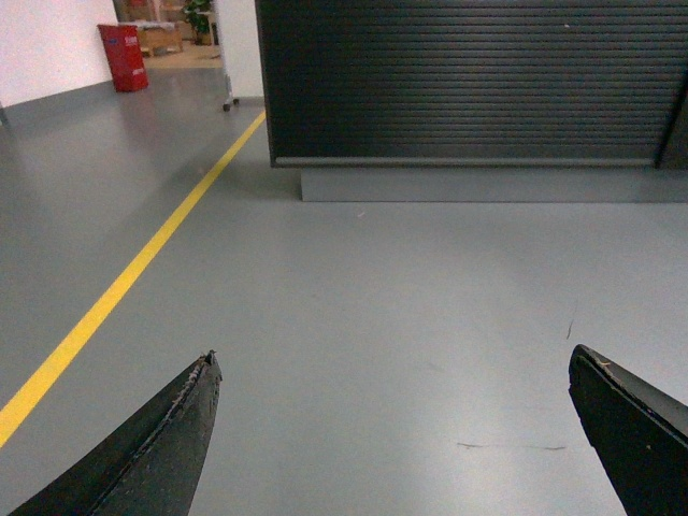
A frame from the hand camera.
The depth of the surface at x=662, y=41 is 1275 mm.
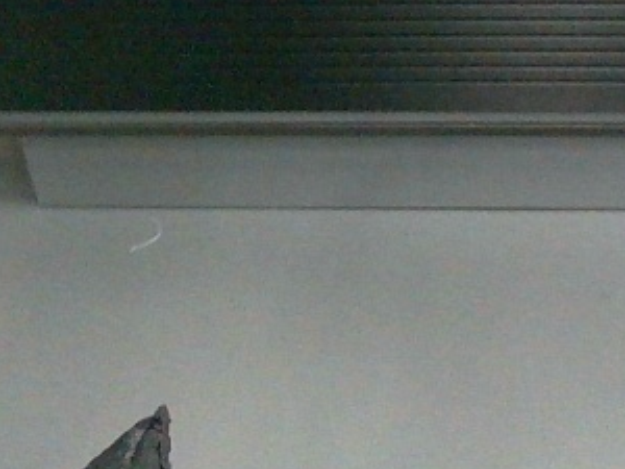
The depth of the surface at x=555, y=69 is 1134 mm.
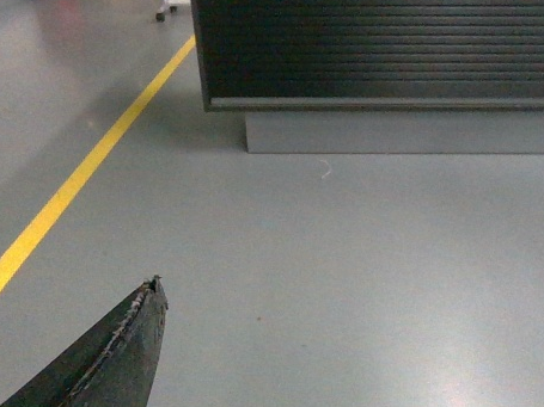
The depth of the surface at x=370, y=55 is 1104 mm.
